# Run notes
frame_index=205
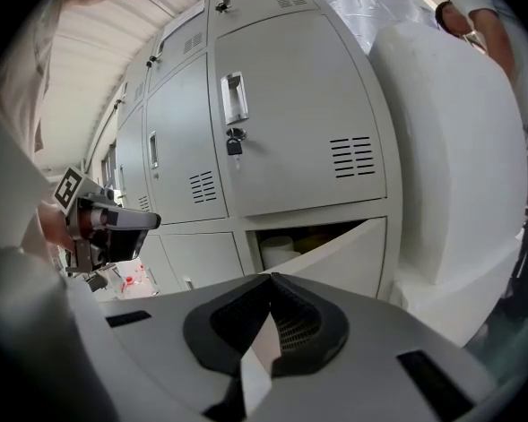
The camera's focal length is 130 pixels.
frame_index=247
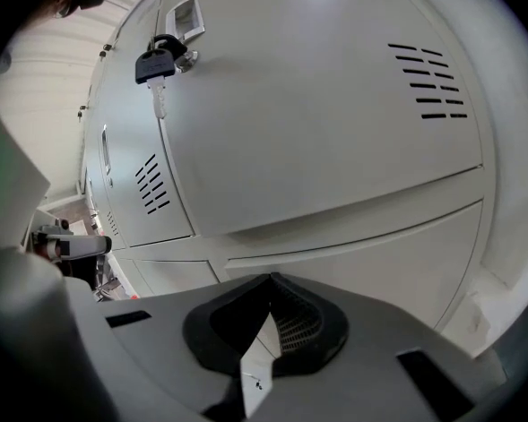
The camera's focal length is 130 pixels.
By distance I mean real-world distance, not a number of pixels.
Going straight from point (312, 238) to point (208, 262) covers 0.11 metres.
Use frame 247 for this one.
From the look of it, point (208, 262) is 0.14 metres from the camera.
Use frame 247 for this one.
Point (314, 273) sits 0.09 metres from the camera.
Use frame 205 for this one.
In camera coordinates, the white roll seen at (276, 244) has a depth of 0.36 metres.
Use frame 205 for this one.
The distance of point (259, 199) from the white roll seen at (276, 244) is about 0.18 metres.
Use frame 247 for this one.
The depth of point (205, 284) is 0.16 metres.
